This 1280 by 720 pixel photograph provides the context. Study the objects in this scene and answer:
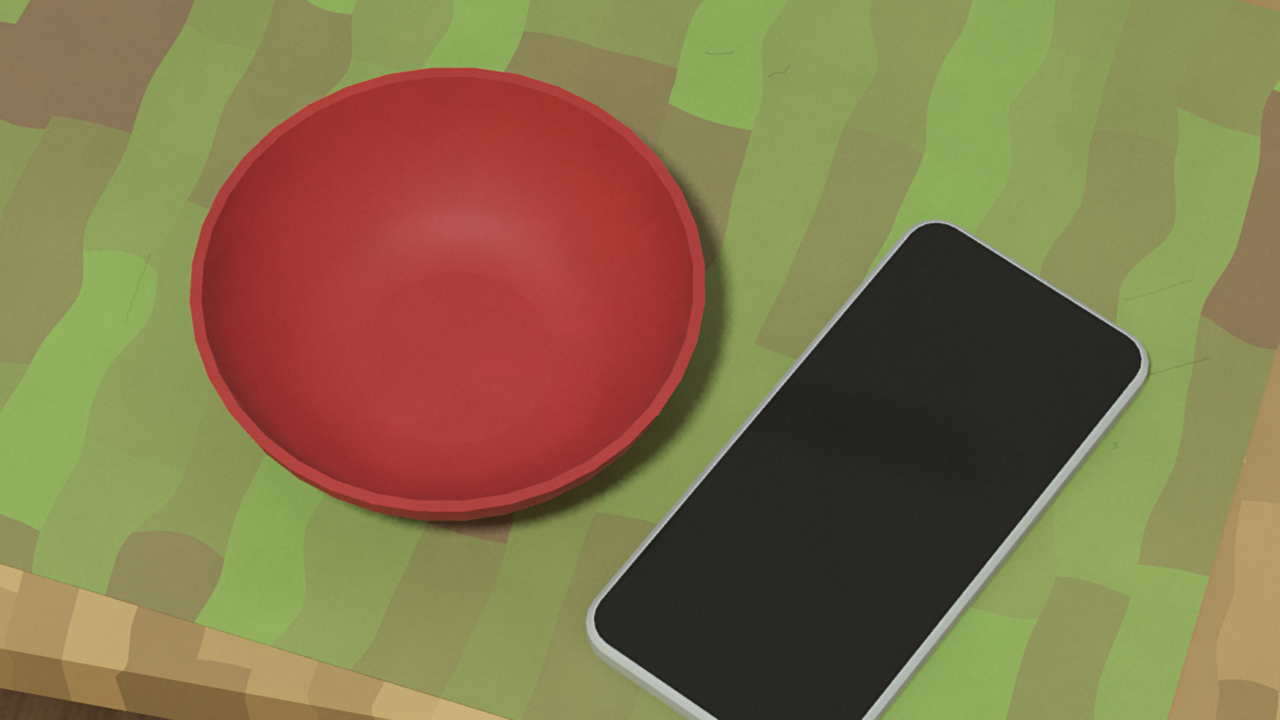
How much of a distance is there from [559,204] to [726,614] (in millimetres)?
126

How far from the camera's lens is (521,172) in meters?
1.120

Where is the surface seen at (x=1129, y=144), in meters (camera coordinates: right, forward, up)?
(0.134, 1.146, 0.059)

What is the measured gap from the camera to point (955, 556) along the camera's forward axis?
107.5 centimetres

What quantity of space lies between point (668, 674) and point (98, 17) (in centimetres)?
25.9

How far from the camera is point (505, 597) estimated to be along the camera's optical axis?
42.47 inches

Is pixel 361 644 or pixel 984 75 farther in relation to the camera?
pixel 984 75

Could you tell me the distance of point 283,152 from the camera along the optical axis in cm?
110.1

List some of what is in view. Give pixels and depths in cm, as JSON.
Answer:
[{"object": "phone", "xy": [870, 490], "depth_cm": 108.5}]

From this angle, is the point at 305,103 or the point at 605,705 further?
the point at 305,103

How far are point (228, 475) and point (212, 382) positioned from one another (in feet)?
0.141

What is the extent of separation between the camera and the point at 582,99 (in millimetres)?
1103

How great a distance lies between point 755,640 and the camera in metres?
1.064

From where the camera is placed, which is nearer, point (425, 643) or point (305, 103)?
point (425, 643)

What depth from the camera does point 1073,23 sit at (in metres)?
1.166

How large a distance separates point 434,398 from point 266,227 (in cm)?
6.3

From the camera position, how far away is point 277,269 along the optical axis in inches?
43.59

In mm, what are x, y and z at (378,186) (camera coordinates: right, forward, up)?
(-70, 1120, 46)
